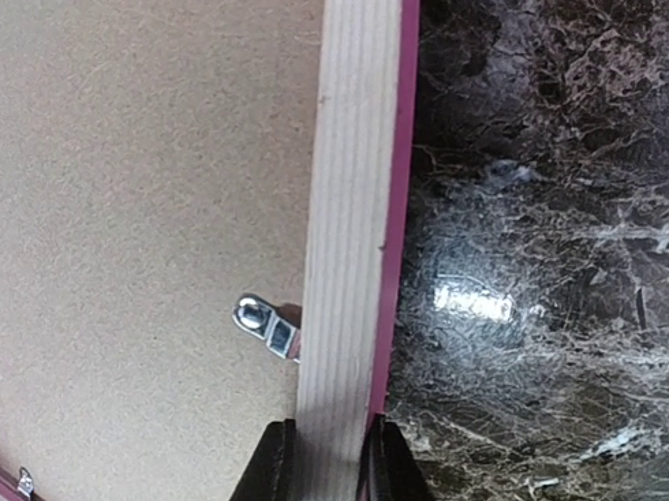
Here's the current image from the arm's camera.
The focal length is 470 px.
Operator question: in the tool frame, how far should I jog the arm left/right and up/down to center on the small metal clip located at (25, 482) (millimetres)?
The gripper should go 148 mm left and 105 mm down.

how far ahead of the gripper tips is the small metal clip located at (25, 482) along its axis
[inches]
Approx. 1.1 in.

